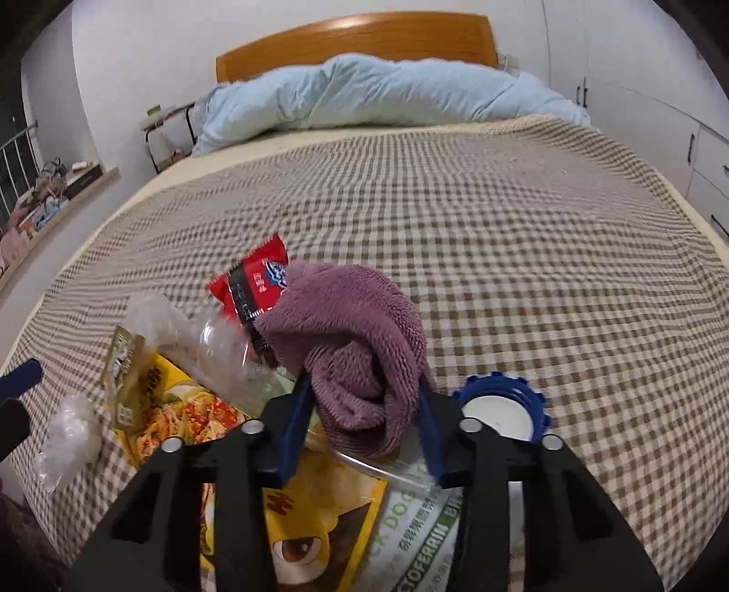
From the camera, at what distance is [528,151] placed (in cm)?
40.6

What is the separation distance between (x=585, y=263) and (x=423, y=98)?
577 millimetres

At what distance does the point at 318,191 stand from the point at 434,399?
1.068 ft

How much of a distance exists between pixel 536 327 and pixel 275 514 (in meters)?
0.18

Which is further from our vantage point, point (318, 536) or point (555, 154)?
point (555, 154)

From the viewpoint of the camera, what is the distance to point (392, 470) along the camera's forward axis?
11.4cm

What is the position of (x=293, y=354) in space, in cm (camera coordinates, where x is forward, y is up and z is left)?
(11.9, -2.3, 3.0)

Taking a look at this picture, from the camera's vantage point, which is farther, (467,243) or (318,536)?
(467,243)

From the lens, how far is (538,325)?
16.3 cm

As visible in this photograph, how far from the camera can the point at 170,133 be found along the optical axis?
1.30 metres

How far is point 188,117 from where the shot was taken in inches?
46.01

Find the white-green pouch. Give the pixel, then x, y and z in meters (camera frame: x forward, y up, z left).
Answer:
(419, 537), at (0.088, -0.101, -0.025)

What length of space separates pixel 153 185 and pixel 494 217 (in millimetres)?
1124

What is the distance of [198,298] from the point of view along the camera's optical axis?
0.23m

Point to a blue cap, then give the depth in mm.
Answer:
(501, 410), 130 mm

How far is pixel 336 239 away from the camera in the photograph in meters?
0.26

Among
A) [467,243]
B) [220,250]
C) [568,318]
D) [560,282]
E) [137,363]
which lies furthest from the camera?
[220,250]

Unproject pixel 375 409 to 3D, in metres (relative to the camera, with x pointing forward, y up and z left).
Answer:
(0.102, -0.041, -0.005)

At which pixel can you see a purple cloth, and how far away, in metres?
(351, 345), 0.107 metres

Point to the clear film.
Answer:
[377, 464]

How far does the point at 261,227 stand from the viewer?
0.31 m
